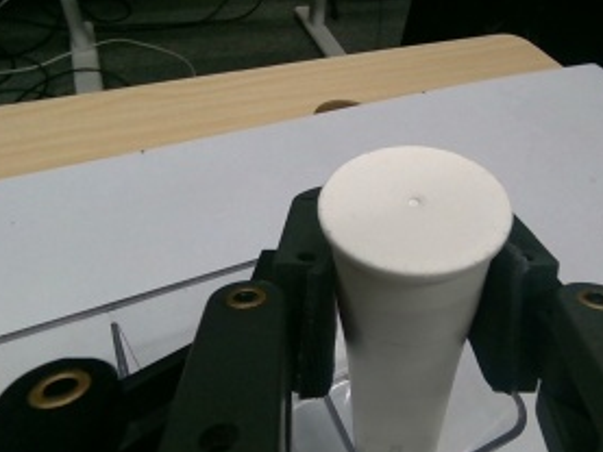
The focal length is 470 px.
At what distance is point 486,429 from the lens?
18.9 centimetres

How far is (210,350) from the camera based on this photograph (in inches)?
2.56

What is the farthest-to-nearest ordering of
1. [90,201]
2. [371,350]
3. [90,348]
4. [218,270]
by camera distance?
[90,201] → [218,270] → [90,348] → [371,350]

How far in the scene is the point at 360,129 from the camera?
317 millimetres

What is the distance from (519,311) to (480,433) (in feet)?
0.441

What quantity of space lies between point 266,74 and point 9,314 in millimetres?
253

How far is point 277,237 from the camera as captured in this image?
10.02 inches

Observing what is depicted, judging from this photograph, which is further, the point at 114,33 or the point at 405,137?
the point at 114,33

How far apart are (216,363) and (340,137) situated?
26.2 centimetres

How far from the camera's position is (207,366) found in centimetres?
6.2

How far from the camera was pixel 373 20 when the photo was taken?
176.6 centimetres

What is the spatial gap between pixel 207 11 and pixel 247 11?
0.137 meters

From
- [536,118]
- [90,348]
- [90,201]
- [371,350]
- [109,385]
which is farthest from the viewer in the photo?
[536,118]

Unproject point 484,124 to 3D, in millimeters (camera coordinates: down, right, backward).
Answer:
(-74, 133, -329)

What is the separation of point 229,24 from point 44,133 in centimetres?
148.9

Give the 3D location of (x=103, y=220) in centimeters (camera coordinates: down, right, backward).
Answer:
(-0.3, -10.1, -25.8)

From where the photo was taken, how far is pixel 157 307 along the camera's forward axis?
22.6cm

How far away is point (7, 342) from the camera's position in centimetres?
21.3

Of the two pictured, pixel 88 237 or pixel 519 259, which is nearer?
pixel 519 259

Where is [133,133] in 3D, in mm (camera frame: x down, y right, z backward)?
(-62, -112, -335)

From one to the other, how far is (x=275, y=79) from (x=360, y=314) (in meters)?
0.330

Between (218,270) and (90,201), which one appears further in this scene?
(90,201)

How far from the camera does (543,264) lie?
7.7cm
